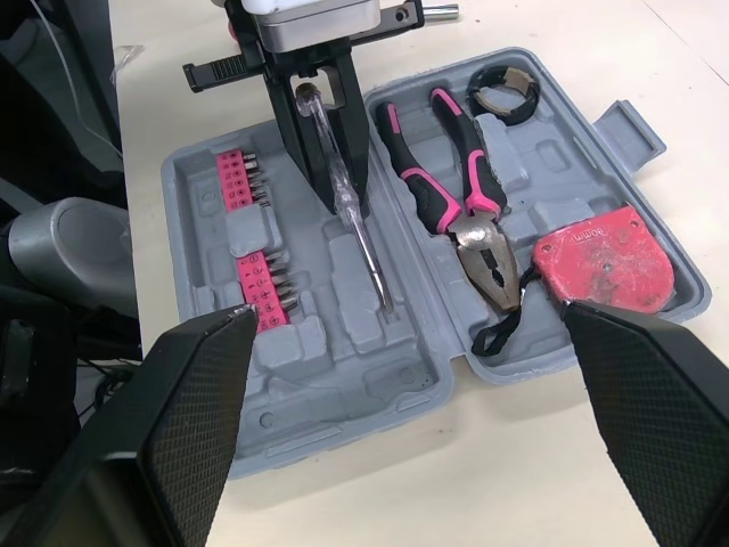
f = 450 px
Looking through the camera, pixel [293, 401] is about 21.6 centimeters away.
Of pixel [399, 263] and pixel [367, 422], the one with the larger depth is pixel [399, 263].
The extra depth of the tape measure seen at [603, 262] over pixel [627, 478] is 13.6 centimeters.
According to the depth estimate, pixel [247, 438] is 20.7 centimeters from the camera.
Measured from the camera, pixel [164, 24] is 37.9 centimeters away.
